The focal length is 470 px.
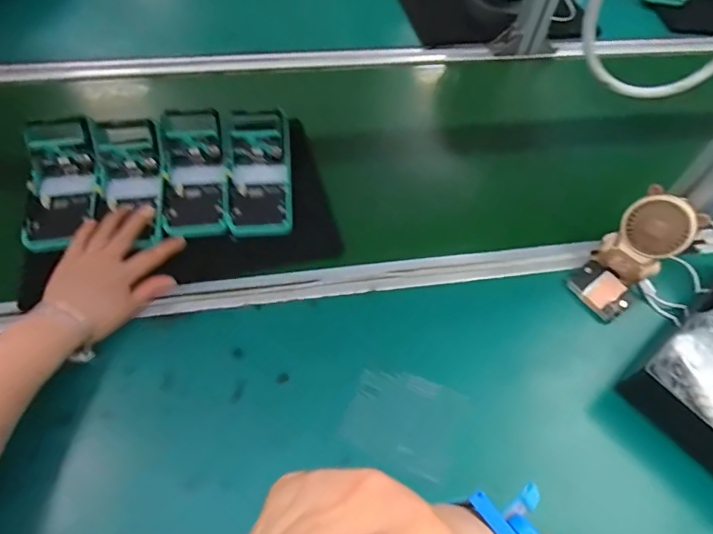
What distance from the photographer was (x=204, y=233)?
0.539 meters

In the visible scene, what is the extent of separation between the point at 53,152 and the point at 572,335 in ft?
2.117

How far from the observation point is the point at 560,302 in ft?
1.791

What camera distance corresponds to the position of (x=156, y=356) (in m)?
0.452

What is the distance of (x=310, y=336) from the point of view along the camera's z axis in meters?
0.507

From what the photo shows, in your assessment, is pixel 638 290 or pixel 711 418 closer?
pixel 711 418

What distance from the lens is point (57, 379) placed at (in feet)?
1.417

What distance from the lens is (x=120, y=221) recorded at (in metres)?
0.512

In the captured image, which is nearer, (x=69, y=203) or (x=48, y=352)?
(x=48, y=352)

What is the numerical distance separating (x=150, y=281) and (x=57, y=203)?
17.3 cm

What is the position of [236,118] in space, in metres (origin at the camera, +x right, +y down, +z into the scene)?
(-0.152, -0.188, 0.588)

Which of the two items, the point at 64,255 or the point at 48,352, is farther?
the point at 64,255

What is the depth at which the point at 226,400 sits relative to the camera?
0.462 meters

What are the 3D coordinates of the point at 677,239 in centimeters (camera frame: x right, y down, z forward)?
(34.3, -3.0, 49.7)

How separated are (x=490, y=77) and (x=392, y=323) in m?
0.569

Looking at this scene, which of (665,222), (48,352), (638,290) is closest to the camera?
(48,352)

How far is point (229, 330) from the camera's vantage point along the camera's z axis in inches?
18.73

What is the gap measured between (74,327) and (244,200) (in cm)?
23.5

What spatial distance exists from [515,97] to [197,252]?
0.643 metres

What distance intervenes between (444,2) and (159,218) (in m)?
0.735

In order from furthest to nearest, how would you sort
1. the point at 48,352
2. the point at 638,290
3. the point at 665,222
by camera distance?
the point at 638,290
the point at 665,222
the point at 48,352

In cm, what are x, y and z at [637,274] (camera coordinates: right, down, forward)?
(31.6, 0.8, 52.4)

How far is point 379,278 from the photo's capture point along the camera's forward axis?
0.541 meters
